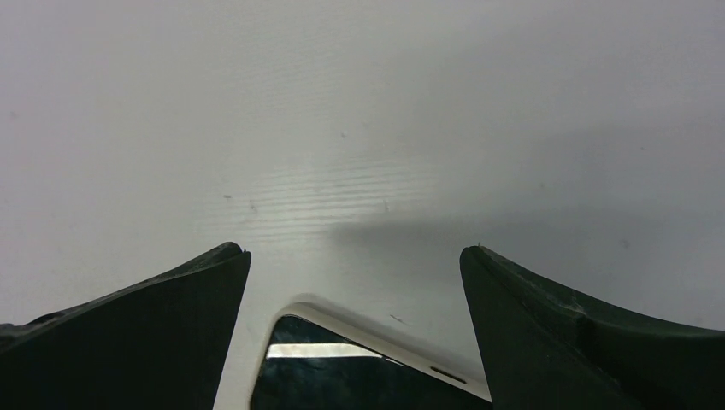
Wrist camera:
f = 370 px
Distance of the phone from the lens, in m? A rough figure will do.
0.20 m
